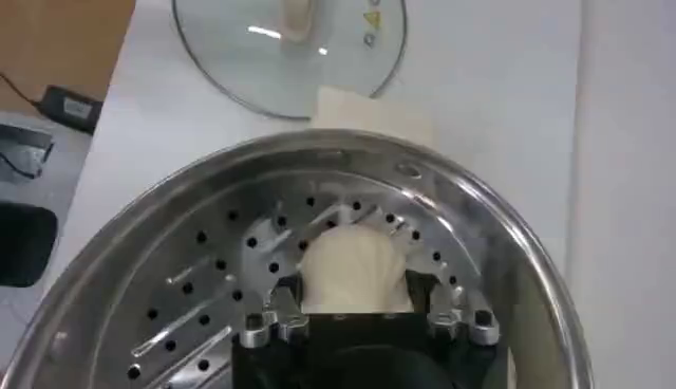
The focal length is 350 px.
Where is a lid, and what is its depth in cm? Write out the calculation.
Location: (284, 53)
Opposite edges: (193, 59), (400, 59)
Apparent size = 400 - 193 = 207 px
True size ~ 24.8 cm
Distance from the camera = focal length * true size / apparent size = 350 * 24.8 / 207 = 41.9 cm
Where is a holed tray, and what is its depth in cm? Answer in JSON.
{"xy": [212, 285], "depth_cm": 22.7}
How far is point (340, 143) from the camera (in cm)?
19.2
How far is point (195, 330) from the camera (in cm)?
22.1
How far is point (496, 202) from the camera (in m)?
0.199
